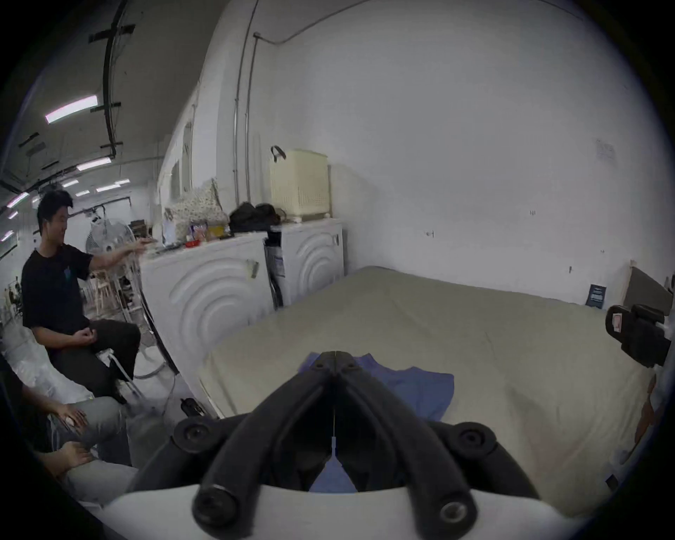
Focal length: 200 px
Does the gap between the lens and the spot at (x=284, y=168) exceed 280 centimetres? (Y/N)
N.

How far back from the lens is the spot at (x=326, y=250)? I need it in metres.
Roughly 1.245 metres.

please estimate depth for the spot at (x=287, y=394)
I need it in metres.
About 0.071 metres from the camera.

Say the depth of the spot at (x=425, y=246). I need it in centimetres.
Depth: 118.1 centimetres.

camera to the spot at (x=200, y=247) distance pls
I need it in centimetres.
Close to 61.9 centimetres.

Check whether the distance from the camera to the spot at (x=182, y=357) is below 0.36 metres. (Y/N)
N.

